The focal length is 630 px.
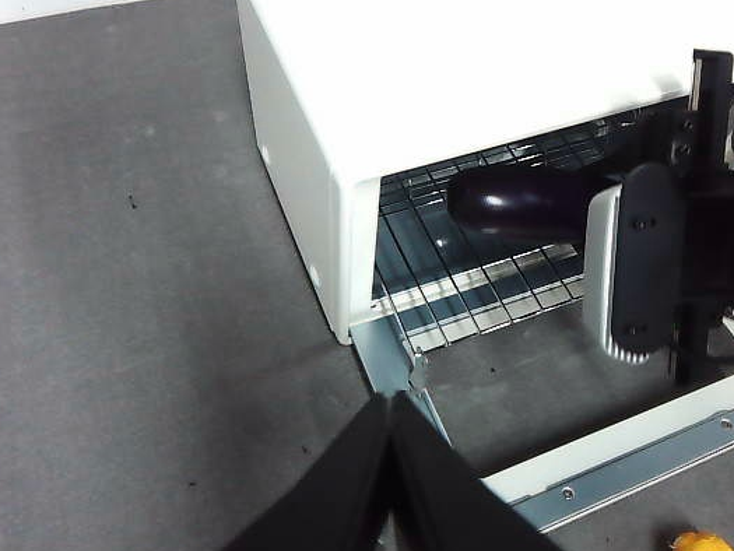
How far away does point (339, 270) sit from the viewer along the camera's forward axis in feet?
1.21

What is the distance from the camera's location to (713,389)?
0.43 m

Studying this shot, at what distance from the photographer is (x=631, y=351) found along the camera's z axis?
0.854ft

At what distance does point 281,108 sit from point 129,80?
318mm

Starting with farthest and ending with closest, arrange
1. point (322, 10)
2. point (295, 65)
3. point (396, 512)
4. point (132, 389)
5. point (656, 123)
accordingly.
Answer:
point (132, 389), point (322, 10), point (295, 65), point (656, 123), point (396, 512)

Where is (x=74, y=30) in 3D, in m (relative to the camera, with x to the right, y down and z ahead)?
(-0.305, -0.257, 0.671)

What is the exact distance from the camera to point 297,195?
427 mm

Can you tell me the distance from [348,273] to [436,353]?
5.44 inches

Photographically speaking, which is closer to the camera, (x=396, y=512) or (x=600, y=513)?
(x=396, y=512)

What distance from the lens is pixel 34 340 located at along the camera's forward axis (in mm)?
474

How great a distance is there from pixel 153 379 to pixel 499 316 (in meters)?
0.25

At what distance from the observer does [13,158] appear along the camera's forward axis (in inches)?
22.46

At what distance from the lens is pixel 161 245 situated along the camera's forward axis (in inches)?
20.69

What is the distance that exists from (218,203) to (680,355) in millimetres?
393

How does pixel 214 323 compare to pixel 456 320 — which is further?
pixel 214 323

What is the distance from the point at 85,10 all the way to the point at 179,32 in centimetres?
10.8

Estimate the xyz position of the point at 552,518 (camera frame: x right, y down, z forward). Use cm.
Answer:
(11.0, 14.3, 37.6)

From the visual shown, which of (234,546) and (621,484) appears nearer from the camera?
(234,546)

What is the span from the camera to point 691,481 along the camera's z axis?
0.43 m

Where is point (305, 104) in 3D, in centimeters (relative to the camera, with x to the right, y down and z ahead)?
(-3.2, -8.9, 33.0)

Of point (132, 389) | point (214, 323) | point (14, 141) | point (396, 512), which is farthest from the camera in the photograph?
point (14, 141)

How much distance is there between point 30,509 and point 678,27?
495mm

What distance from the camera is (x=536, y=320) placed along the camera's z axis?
500 millimetres
